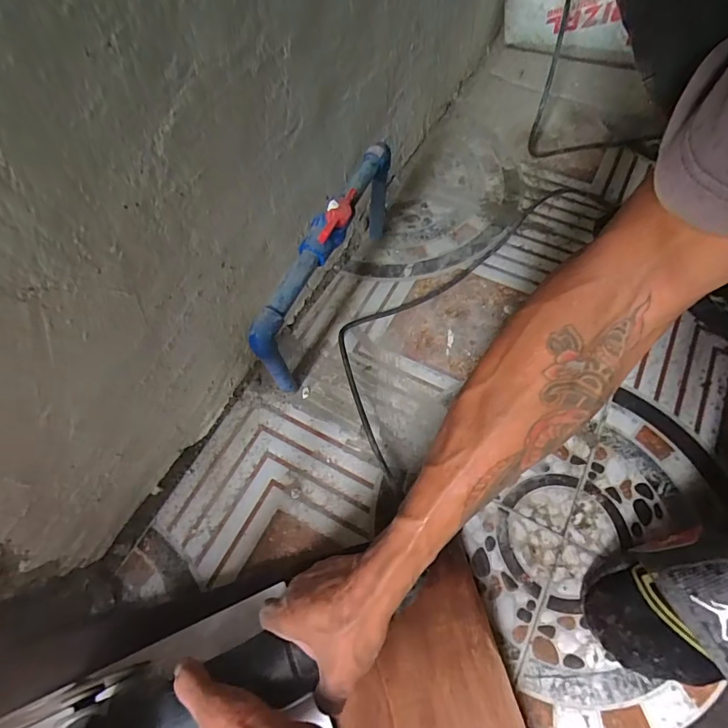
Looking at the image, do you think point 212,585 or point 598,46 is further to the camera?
point 598,46

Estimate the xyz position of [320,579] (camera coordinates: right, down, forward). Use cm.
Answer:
(-3.4, 16.7, 34.2)

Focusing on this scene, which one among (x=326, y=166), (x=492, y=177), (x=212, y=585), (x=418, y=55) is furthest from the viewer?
(x=492, y=177)

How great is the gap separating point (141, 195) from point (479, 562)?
0.449 metres

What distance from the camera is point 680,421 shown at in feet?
1.689

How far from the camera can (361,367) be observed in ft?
1.847

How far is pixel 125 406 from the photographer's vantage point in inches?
15.83

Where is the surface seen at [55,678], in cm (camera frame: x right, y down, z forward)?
(-28.8, 29.3, 41.4)

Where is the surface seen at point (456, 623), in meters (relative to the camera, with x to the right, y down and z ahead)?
(0.086, 0.244, 0.416)

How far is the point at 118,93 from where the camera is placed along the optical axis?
27.7cm

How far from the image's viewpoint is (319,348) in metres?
0.579

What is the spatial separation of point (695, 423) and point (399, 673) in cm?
42.3

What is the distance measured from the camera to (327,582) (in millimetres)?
335

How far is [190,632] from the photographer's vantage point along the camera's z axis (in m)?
0.414

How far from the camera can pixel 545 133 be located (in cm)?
72.7

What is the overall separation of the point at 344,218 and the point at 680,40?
0.279 metres

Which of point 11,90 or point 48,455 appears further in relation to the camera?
point 48,455

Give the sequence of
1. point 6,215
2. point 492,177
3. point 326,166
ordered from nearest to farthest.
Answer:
point 6,215 → point 326,166 → point 492,177

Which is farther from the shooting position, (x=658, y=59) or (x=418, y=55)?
(x=418, y=55)

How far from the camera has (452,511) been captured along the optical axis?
0.300m

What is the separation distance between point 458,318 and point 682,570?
0.349 m

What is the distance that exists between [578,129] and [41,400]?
0.816 metres

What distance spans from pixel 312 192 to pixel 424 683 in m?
0.523
